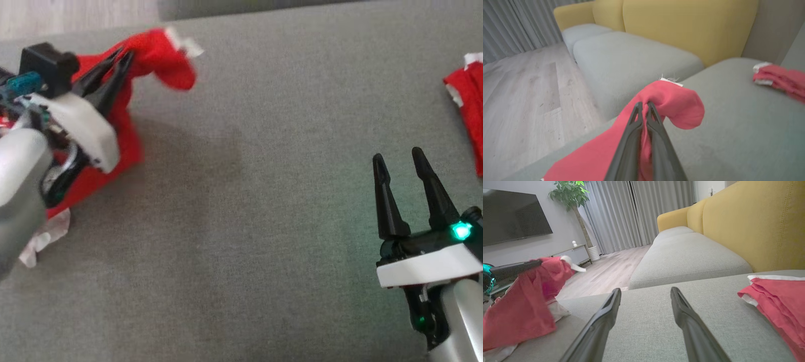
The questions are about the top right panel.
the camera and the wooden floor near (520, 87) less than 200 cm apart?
Yes
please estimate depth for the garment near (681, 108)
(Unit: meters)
0.122 m
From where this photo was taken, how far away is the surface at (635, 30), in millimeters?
1221 mm
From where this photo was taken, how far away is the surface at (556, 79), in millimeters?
1351 mm
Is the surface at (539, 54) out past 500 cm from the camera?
No
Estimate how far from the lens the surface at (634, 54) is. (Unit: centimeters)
68.0 cm
